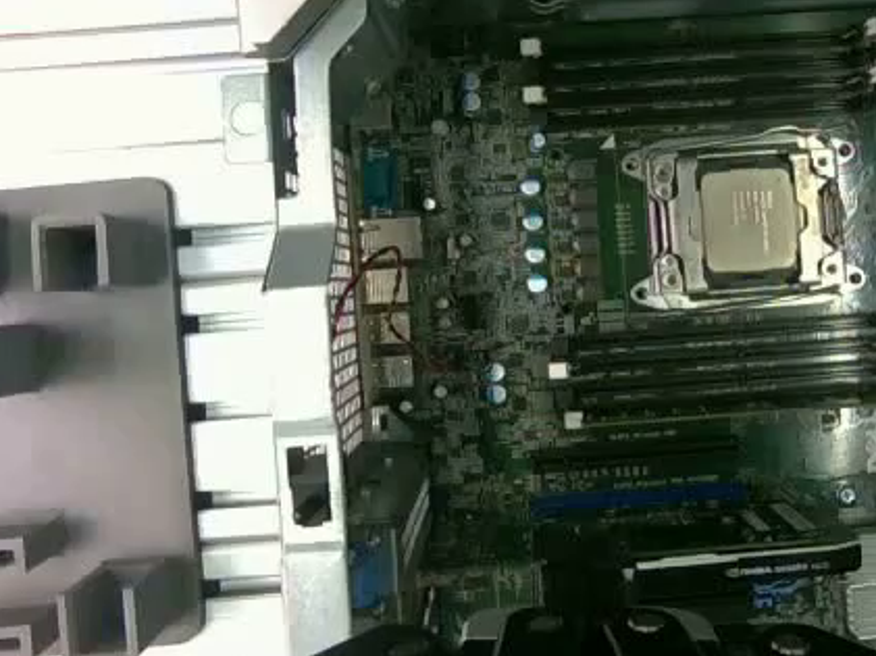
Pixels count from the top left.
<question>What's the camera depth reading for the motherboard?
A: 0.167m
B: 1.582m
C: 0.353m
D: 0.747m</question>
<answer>C</answer>
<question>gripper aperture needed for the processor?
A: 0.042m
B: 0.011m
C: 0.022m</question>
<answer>A</answer>
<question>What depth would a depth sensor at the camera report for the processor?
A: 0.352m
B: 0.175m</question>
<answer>A</answer>
